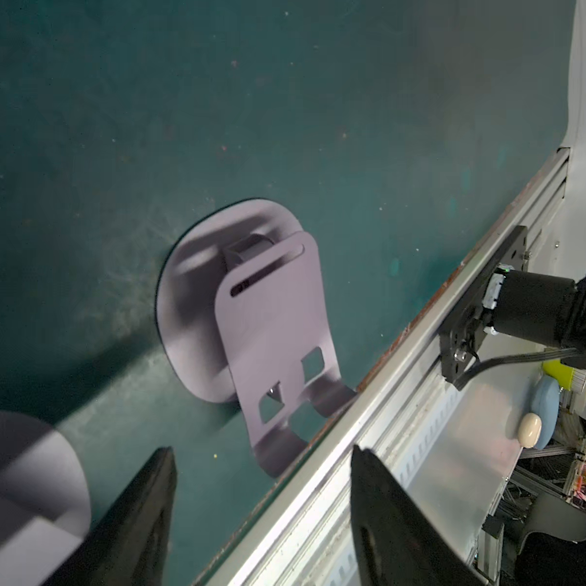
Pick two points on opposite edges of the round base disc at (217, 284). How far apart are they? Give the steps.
True size ≈ 7.5 cm
Edge pixels: (181, 379), (251, 199)
Size in the image = sqrt((251 - 181)^2 + (379 - 199)^2) = 193 px
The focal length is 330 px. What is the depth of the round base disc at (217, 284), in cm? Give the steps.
Distance = focal length * true size / size in the image = 330 * 7.5 / 193 = 12.8 cm
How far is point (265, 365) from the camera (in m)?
0.135
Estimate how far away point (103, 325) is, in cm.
11.1
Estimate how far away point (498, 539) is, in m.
0.560
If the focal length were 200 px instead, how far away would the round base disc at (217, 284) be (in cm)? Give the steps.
Distance = focal length * true size / size in the image = 200 * 7.5 / 193 = 7.8 cm
